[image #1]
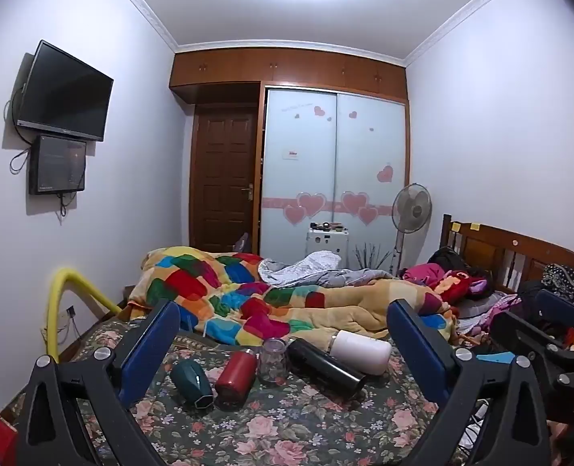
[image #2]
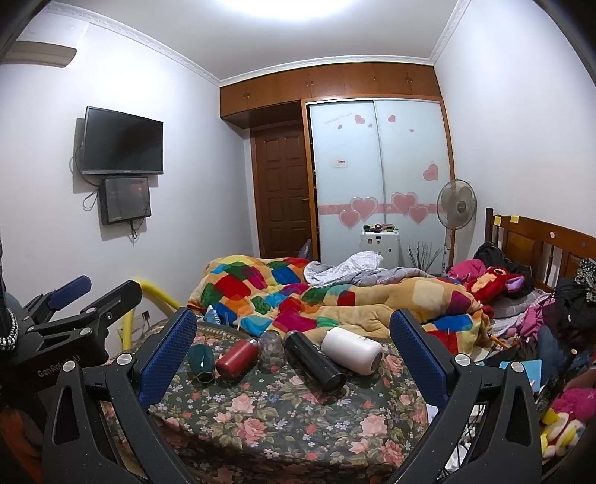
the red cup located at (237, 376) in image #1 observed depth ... 42.4 cm
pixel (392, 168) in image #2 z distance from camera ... 209.4 cm
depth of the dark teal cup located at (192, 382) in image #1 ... 38.2 cm
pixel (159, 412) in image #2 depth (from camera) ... 36.0 cm
